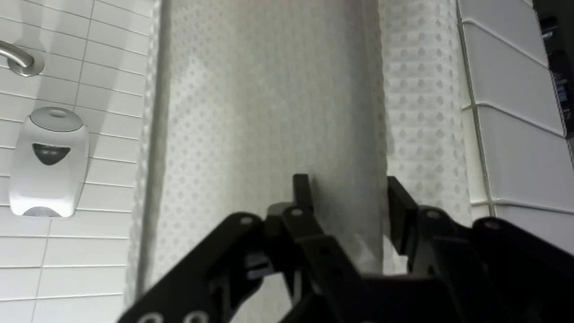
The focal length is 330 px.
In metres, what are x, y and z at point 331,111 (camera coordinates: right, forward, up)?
(0.023, 0.173, 0.026)

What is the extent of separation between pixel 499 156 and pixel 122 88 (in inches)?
38.31

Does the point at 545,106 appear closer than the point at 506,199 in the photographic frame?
No

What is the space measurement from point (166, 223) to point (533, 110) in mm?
325

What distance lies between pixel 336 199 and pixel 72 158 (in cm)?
86.5

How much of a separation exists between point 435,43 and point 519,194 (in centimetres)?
14.7

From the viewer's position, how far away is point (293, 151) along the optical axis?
0.17m

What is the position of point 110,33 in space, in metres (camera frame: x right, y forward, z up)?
(-0.519, 0.969, 0.375)

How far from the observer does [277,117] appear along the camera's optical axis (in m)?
0.18

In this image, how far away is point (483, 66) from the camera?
27.5 cm

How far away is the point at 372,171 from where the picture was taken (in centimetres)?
16.7

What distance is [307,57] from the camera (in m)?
0.18

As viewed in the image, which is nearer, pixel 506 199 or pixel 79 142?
pixel 506 199

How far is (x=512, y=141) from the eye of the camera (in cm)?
27.0

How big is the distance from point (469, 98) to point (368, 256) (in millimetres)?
182

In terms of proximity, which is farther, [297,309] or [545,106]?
[545,106]

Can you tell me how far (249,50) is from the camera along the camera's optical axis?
0.19 m

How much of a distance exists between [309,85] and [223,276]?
11.5 cm

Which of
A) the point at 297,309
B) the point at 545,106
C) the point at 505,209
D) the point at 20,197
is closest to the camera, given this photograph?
the point at 297,309

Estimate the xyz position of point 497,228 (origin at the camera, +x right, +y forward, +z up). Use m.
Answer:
(0.074, 0.116, -0.024)

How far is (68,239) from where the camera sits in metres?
0.83

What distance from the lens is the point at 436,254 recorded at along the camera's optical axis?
0.317 ft

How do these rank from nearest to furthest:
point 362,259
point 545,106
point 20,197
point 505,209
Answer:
point 362,259 < point 505,209 < point 545,106 < point 20,197
